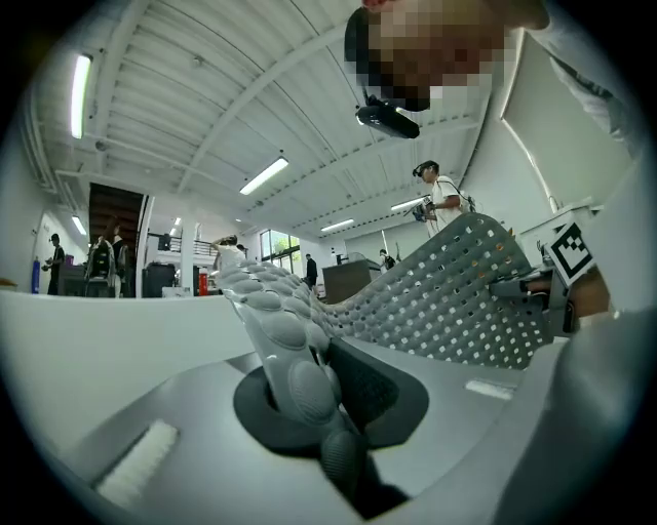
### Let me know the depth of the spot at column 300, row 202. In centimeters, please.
~404.8 cm

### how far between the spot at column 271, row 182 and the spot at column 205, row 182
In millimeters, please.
~1379 mm

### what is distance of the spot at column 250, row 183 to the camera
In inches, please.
~98.3 in

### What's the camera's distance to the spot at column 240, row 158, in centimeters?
~221.1 cm

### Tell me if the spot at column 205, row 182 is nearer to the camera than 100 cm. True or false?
False

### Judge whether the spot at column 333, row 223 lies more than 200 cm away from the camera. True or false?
True

